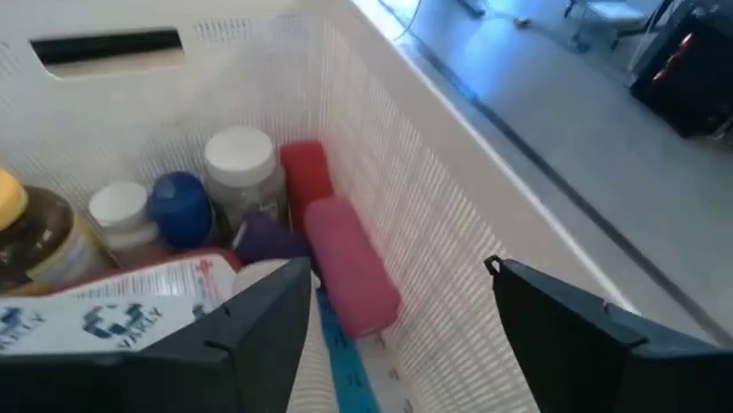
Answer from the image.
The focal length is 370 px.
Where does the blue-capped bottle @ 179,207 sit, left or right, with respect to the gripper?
Left, no doubt.
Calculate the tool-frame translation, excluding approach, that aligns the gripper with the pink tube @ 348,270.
The in-plane displacement from the gripper axis to the pink tube @ 348,270 amounts to 2.8 cm left and 7.7 cm down.
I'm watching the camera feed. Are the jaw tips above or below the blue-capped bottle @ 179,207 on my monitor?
The jaw tips appear below the blue-capped bottle @ 179,207 in the frame.
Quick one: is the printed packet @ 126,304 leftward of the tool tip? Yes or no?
Yes
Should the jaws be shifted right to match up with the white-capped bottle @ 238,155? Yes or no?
No
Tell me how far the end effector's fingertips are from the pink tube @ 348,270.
15.6 cm.
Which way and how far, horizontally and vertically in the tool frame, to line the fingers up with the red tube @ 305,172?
The in-plane displacement from the gripper axis to the red tube @ 305,172 amounts to 7.1 cm left and 3.1 cm down.
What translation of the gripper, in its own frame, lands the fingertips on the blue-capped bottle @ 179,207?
You'd move 15.5 cm left, 4.0 cm down and 16.0 cm forward.
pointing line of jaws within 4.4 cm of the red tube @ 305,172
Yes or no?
No
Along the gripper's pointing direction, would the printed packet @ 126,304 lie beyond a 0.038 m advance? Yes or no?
Yes
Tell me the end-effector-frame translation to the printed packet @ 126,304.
The fingertips will meet the printed packet @ 126,304 after a gripper-frame move of 14.3 cm left, 6.2 cm down and 7.0 cm forward.
